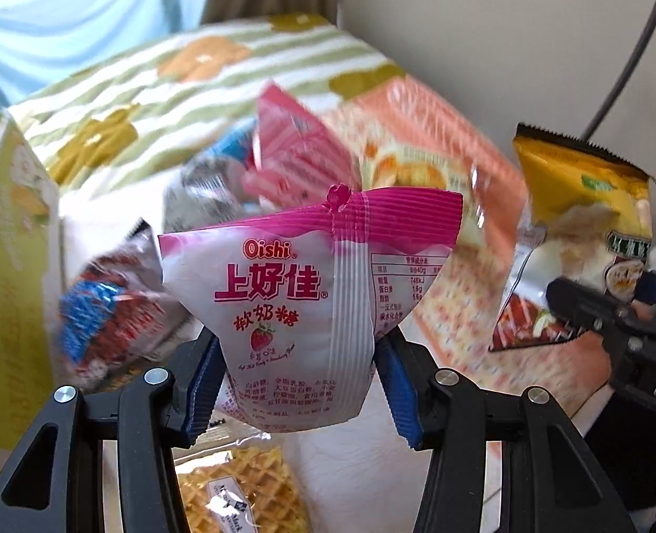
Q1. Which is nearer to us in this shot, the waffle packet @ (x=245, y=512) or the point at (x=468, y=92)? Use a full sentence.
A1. Of the waffle packet @ (x=245, y=512) and the point at (x=468, y=92), the lower depth value goes to the waffle packet @ (x=245, y=512).

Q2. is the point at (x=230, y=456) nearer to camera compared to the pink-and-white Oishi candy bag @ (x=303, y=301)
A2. No

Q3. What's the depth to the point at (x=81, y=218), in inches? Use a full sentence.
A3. In this image, the depth of the point at (x=81, y=218) is roughly 10.9 in.

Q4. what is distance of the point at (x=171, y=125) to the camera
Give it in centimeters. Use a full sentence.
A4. Along the camera's viewing axis, the point at (x=171, y=125) is 62.2 cm out.

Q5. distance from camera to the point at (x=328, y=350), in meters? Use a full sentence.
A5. The point at (x=328, y=350) is at a depth of 0.093 m.

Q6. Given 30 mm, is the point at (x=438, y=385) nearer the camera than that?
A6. No

